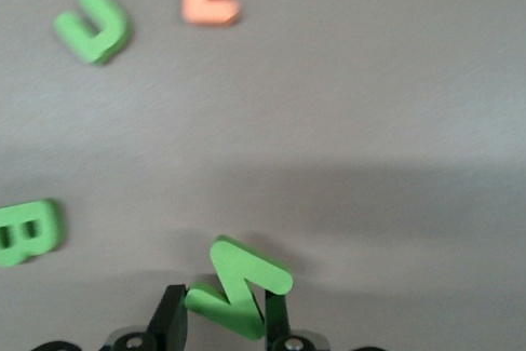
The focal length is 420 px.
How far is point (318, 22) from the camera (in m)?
0.18
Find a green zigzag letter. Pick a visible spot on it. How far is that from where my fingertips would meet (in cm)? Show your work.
Where the fingertips would meet: at (224, 323), depth ~ 16.4 cm
Green zigzag letter: at (241, 264), depth ~ 15.3 cm
Forward = object depth - fingertip depth = 15.3 - 16.4 = -1.1 cm
Right of the fingertips ~ 0.7 cm
Down from the fingertips ~ -2.6 cm
Straight-line distance = sqrt(forward**2 + right**2 + down**2) = sqrt((-1.1)**2 + 0.7**2 + (-2.6)**2) = 2.9 cm
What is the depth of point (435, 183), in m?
0.18
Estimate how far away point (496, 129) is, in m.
0.18
